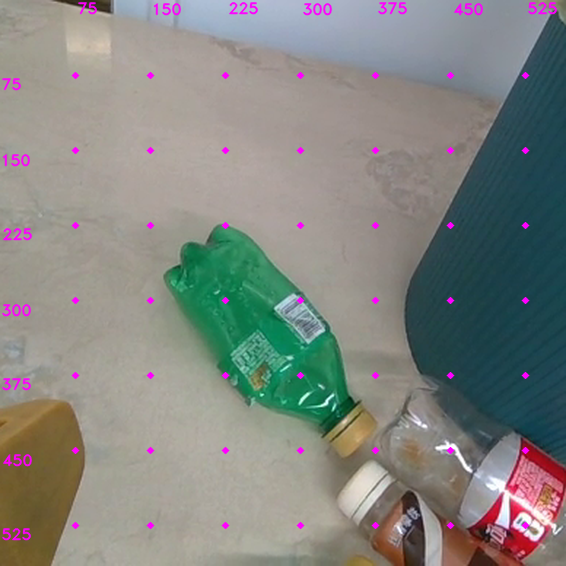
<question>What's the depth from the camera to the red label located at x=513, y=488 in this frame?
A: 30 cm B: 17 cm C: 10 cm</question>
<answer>A</answer>
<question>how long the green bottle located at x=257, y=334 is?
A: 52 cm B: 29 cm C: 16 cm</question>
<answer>C</answer>
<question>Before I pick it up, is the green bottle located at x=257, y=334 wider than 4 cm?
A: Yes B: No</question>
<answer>A</answer>
